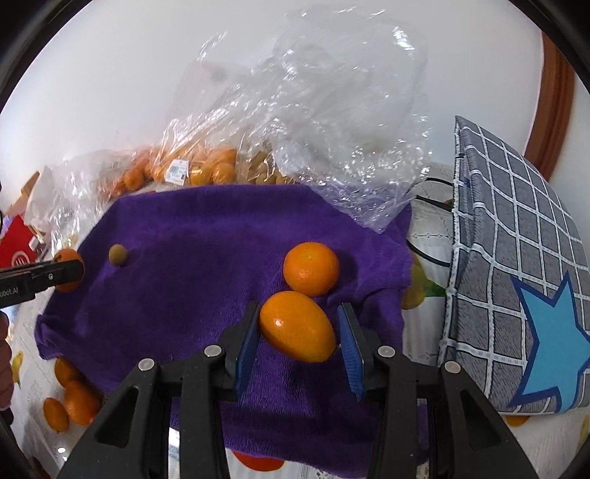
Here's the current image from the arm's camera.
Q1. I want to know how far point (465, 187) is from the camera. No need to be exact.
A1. 18 cm.

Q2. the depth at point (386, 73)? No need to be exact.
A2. 12 cm.

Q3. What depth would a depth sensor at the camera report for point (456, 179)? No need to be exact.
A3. 19 cm.

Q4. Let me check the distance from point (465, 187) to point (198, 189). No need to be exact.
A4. 28 cm.

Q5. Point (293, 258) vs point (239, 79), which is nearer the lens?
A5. Point (293, 258).

